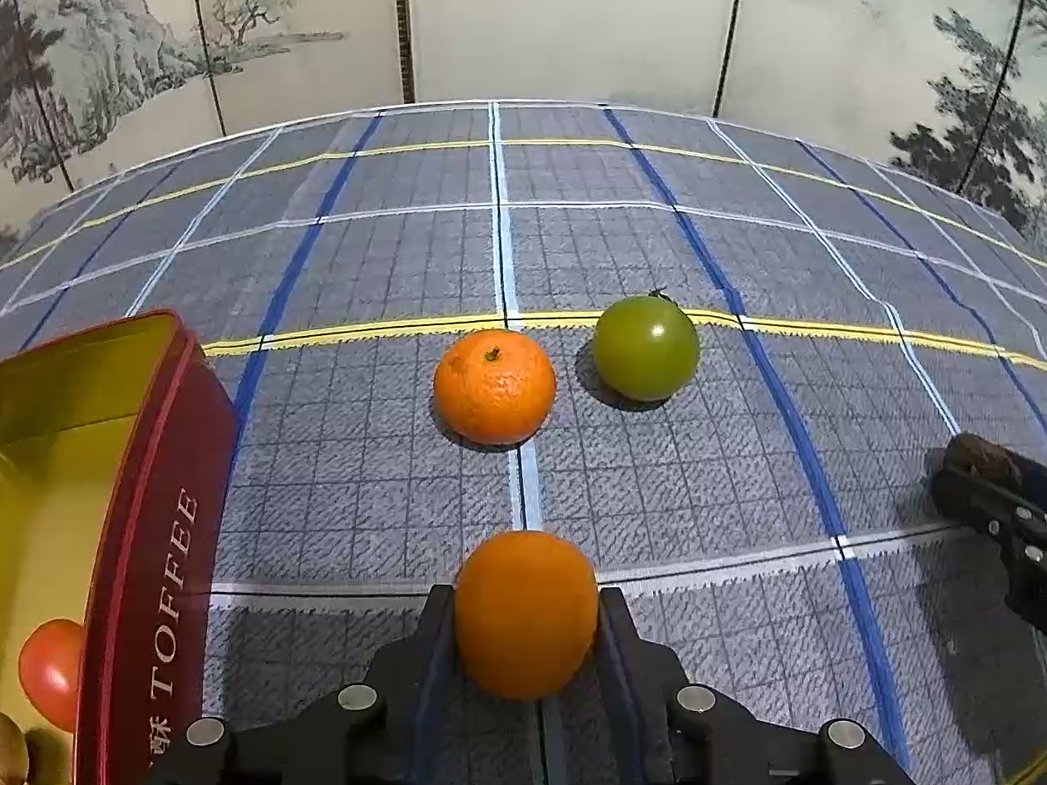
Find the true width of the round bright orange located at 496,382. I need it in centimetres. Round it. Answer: 4 cm.
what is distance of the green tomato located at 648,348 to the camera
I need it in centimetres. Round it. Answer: 15 cm.
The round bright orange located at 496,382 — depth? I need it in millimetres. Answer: 146 mm.
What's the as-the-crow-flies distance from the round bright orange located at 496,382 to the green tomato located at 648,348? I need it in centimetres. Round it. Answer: 5 cm.
